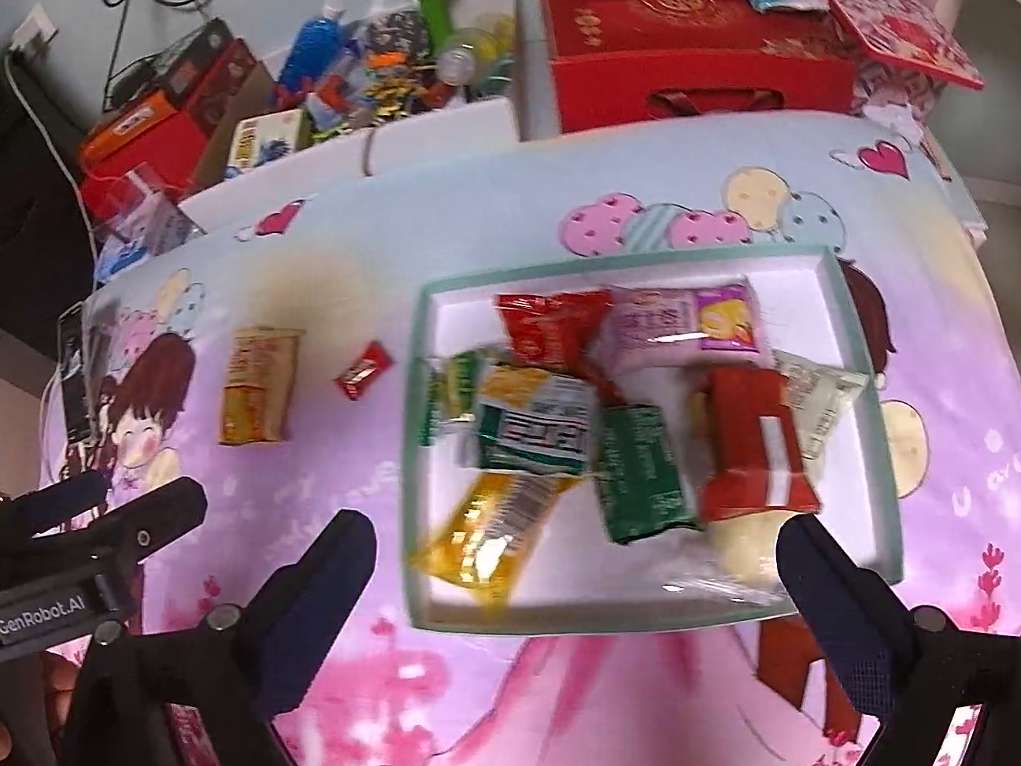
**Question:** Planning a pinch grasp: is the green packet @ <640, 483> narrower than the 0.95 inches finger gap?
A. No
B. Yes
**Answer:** A

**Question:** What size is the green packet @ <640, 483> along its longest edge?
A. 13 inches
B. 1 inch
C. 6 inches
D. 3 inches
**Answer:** D

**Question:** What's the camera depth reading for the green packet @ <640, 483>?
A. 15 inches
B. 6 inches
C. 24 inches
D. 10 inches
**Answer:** D

